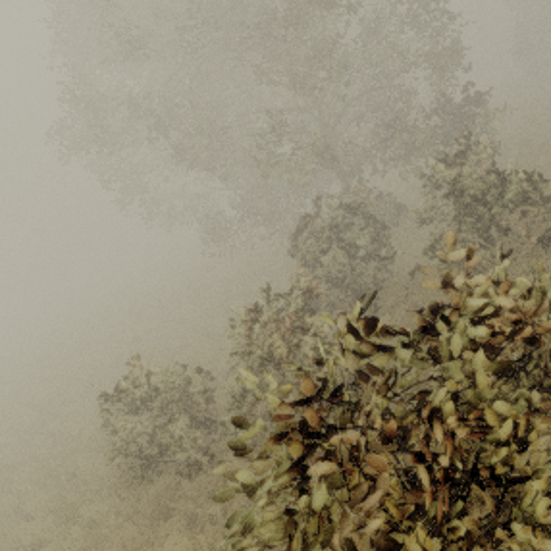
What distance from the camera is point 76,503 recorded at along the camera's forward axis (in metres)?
13.9

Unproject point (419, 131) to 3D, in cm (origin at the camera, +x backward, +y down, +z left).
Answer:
(-2038, -500, -501)

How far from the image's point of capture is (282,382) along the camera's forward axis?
10.6 meters

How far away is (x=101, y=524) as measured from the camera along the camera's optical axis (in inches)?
451

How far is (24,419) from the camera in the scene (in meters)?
22.5

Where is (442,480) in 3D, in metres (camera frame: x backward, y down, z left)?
(-3.43, 1.13, -0.95)

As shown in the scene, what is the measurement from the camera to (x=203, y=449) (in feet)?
38.0

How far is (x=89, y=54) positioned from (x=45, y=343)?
1852cm

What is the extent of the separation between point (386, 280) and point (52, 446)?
1051cm

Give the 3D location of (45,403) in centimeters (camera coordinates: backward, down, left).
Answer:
(-2286, 410, 735)

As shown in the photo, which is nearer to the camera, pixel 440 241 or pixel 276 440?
pixel 276 440

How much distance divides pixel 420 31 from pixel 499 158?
6899 mm

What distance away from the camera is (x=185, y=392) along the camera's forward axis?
1227cm

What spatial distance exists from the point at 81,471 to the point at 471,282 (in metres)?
12.1

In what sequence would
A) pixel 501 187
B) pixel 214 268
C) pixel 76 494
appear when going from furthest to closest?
1. pixel 214 268
2. pixel 76 494
3. pixel 501 187

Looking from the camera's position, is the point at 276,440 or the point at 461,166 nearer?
the point at 276,440

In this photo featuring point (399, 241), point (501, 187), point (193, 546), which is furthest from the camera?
point (399, 241)

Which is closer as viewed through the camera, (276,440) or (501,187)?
(276,440)

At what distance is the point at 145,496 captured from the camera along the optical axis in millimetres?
11825

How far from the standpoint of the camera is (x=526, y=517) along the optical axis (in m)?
3.78

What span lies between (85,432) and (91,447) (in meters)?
0.42

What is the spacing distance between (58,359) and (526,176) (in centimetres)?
2523
